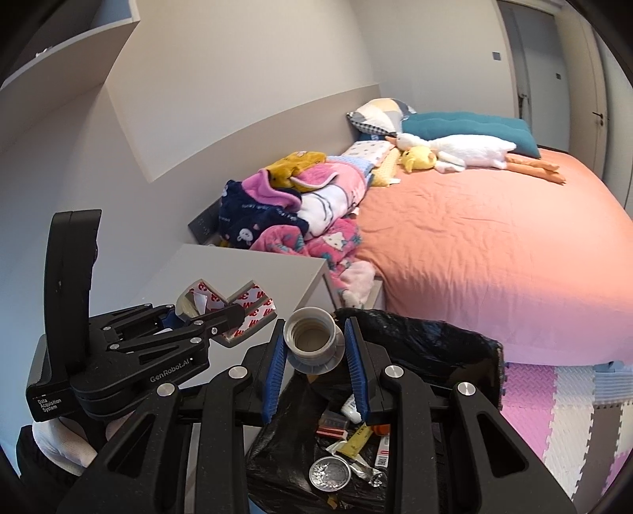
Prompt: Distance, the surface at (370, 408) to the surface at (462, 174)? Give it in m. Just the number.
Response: 1.36

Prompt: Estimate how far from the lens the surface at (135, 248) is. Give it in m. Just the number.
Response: 0.53

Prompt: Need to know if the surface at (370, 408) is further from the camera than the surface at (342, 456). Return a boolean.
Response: false

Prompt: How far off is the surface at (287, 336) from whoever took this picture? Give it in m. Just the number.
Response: 0.11

